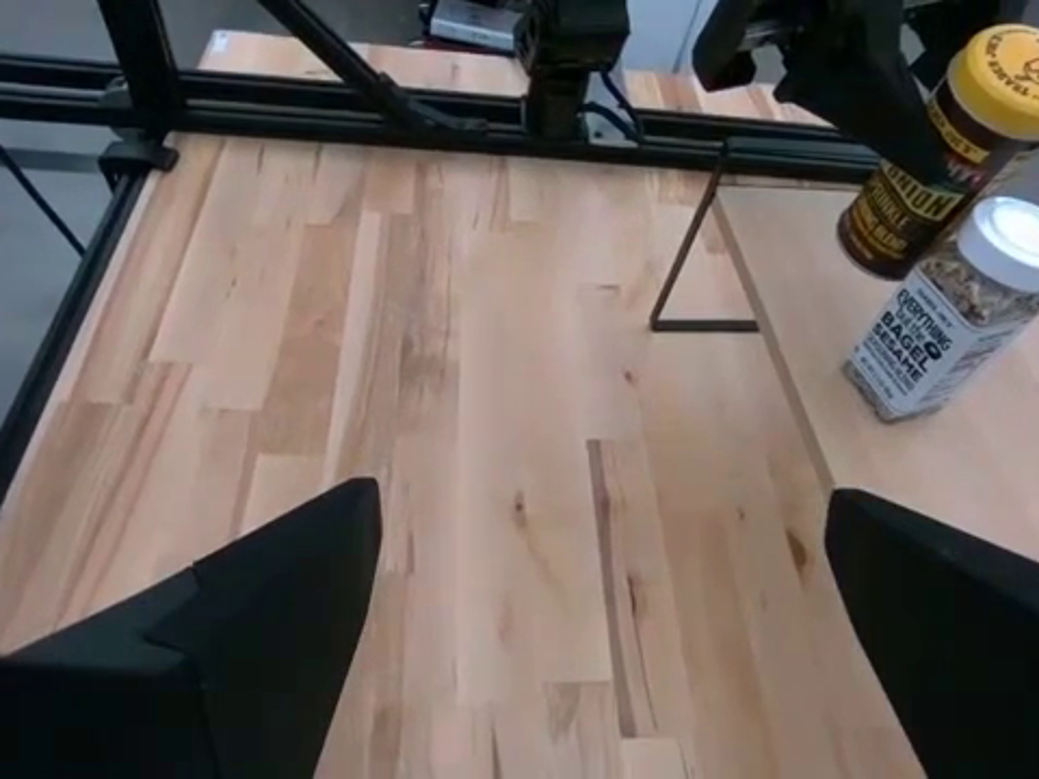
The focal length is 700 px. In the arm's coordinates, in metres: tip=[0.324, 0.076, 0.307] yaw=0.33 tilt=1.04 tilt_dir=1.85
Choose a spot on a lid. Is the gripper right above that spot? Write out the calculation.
Lid: at (1018, 241)
Going straight down, the gripper lands: below the picture
Offset right in the picture ~ 0.186 m
Offset up in the picture ~ 0.170 m
Picture right, in the arm's axes = (cos(yaw), sin(yaw)) = (cos(0.33), sin(0.33)) = (0.946, 0.324)
Picture up, in the arm's axes = (-sin(yaw), cos(yaw)) = (-0.324, 0.946)
Move = offset right * picture right + offset up * picture up = 0.186 * (0.946, 0.324) + 0.170 * (-0.324, 0.946) = (0.121, 0.221) m
New position = tip + move = (0.324, 0.076) + (0.121, 0.221) = (0.445, 0.297) m
Distance to move = sqrt(0.121**2 + 0.221**2) = 0.252 m
Lined up (within 0.02 m)? 0.252 >= 0.02, so no
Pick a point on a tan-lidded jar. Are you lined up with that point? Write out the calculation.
Tan-lidded jar: at (1011, 96)
Going straight down, the gripper lands: below the picture
Offset right in the picture ~ 0.163 m
Offset up in the picture ~ 0.193 m
Picture right, in the arm's axes = (cos(yaw), sin(yaw)) = (cos(0.33), sin(0.33)) = (0.946, 0.324)
Picture up, in the arm's axes = (-sin(yaw), cos(yaw)) = (-0.324, 0.946)
Move = offset right * picture right + offset up * picture up = 0.163 * (0.946, 0.324) + 0.193 * (-0.324, 0.946) = (0.092, 0.235) m
New position = tip + move = (0.324, 0.076) + (0.092, 0.235) = (0.416, 0.311) m
Distance to move = sqrt(0.092**2 + 0.235**2) = 0.252 m
Lined up (within 0.02 m)? 0.252 >= 0.02, so no
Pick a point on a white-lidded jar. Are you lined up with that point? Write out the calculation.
White-lidded jar: at (975, 293)
Going straight down, the gripper lands: below the picture
Offset right in the picture ~ 0.176 m
Offset up in the picture ~ 0.160 m
Picture right, in the arm's axes = (cos(yaw), sin(yaw)) = (cos(0.33), sin(0.33)) = (0.946, 0.324)
Picture up, in the arm's axes = (-sin(yaw), cos(yaw)) = (-0.324, 0.946)
Move = offset right * picture right + offset up * picture up = 0.176 * (0.946, 0.324) + 0.160 * (-0.324, 0.946) = (0.115, 0.208) m
New position = tip + move = (0.324, 0.076) + (0.115, 0.208) = (0.439, 0.284) m
Distance to move = sqrt(0.115**2 + 0.208**2) = 0.238 m
Lined up (within 0.02 m)? 0.238 >= 0.02, so no
